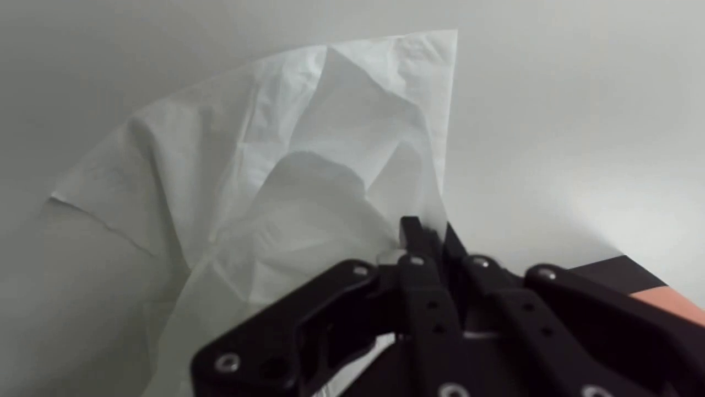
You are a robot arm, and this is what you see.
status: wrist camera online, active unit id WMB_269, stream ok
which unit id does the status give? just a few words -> unit id WMB_269
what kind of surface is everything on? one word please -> table
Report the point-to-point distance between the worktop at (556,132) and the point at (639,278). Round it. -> About 6 inches
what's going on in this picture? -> a black robotic gripper is at a crumpled, thin white sheet or bag on a plain pale surface, with a black and orange object off to the right.
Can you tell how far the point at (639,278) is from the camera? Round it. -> About 12 inches
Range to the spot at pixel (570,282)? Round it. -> About 5 inches
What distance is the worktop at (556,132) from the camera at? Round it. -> About 10 inches
